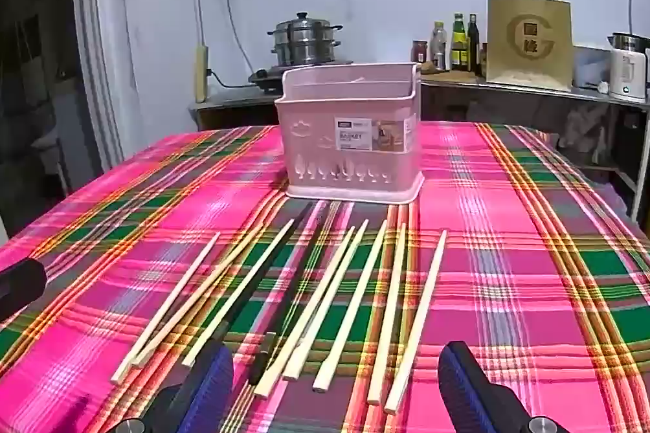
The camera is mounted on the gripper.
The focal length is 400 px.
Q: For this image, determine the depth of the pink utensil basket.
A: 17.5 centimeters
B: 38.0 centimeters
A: B: 38.0 centimeters
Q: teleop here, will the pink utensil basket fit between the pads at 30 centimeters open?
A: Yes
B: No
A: A: Yes
